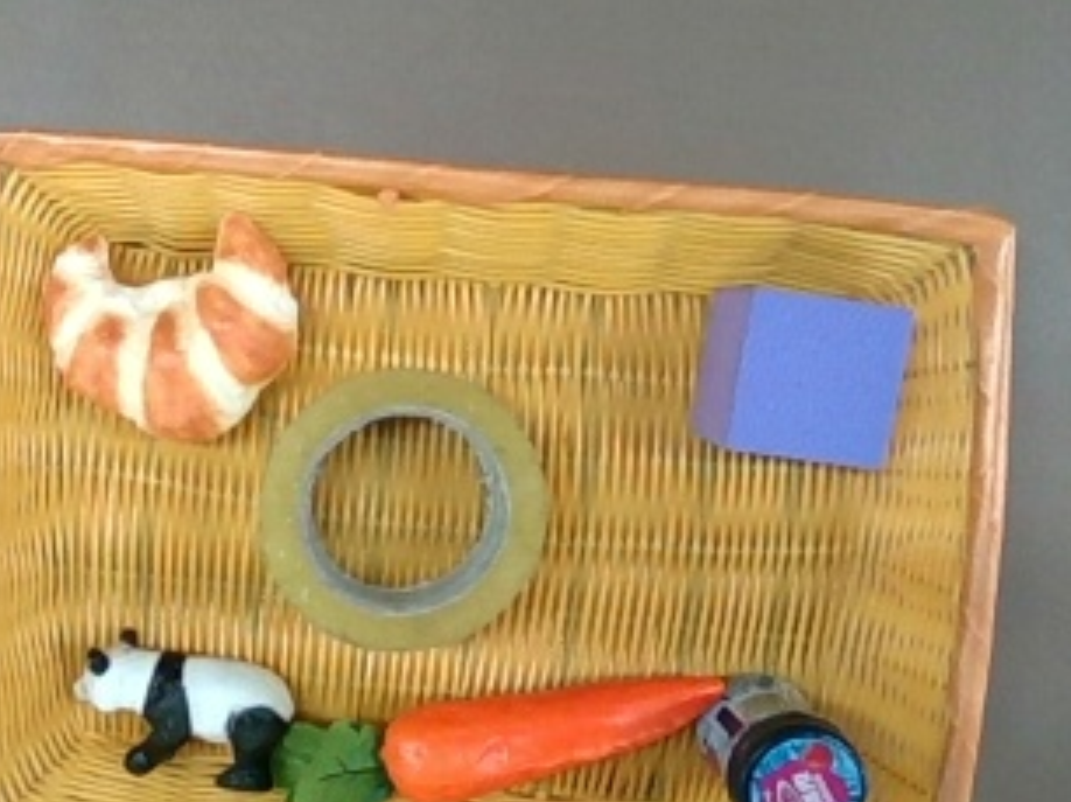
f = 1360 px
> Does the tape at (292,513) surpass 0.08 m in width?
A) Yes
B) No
A
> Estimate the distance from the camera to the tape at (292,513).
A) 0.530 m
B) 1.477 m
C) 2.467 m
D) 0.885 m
A
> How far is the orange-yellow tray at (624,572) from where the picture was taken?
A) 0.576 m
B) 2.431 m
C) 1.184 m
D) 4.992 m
A
